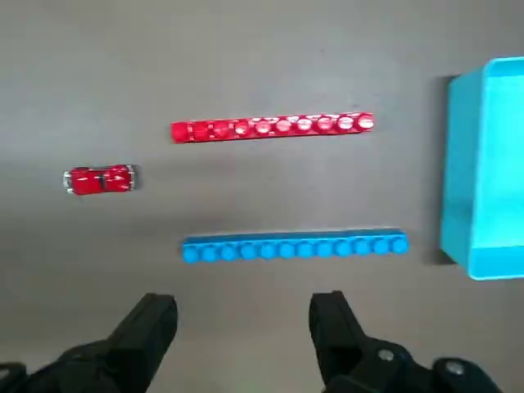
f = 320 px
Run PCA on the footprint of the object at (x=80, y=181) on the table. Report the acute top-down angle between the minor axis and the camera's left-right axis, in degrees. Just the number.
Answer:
86
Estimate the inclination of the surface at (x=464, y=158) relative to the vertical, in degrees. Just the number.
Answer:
5
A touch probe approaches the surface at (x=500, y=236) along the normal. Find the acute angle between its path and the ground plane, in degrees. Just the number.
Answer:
89
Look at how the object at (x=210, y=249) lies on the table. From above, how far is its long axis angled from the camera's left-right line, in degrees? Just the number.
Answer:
2
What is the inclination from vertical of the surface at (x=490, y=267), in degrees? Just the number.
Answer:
4
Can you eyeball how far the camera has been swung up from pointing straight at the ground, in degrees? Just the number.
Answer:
11
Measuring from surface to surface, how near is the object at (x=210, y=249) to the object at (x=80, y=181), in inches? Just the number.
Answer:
4.8
